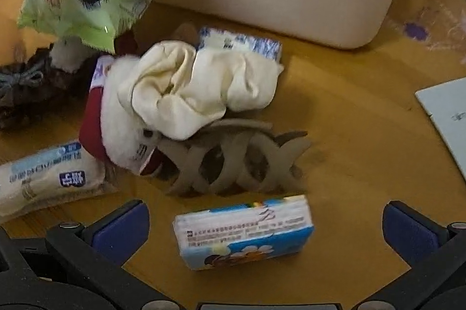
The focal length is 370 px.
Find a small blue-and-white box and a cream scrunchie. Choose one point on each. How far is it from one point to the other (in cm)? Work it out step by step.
Small blue-and-white box: at (244, 233), depth ≈ 16.8 cm
Cream scrunchie: at (185, 83), depth ≈ 18.7 cm
Gap in the image plane ≈ 7.8 cm
Depth gap = 18.7 - 16.8 = 1.9 cm
Distance = √(gap in the image plane² + depth gap²) = √(7.8² + 1.9²) = 8.0 cm
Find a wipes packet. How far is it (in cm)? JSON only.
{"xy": [33, 187], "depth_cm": 18.8}
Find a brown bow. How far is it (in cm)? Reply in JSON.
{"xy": [18, 89], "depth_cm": 21.6}
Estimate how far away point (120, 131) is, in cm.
19.1
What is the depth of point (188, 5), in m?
0.292
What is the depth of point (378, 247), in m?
0.207
